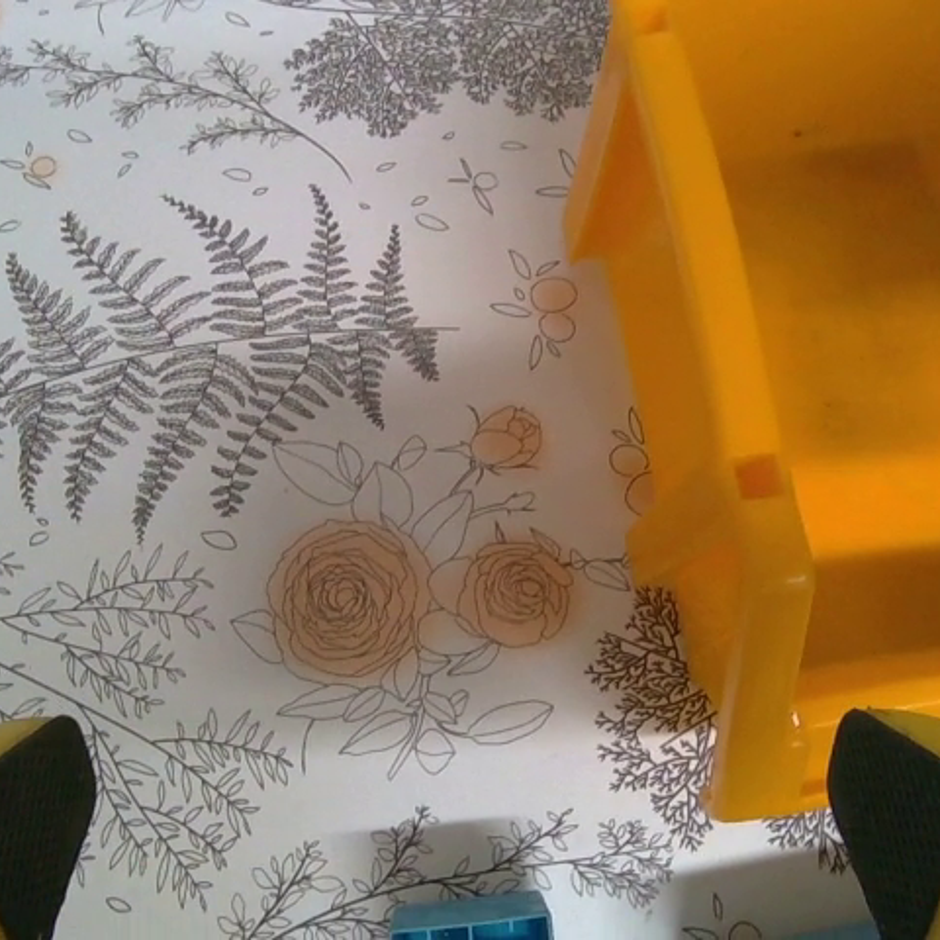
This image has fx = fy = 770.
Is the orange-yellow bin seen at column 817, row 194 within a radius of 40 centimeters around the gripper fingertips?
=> yes
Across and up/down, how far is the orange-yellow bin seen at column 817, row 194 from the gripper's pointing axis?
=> 10.5 centimeters right, 4.8 centimeters up
